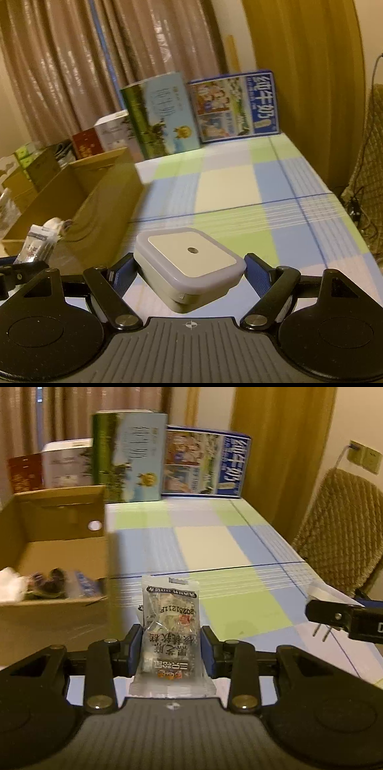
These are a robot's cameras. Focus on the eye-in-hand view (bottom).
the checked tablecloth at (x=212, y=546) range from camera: 582 mm.
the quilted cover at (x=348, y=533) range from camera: 828 mm.
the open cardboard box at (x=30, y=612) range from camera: 218 mm.
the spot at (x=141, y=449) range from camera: 606 mm.
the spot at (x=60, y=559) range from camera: 467 mm.
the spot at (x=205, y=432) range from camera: 652 mm.
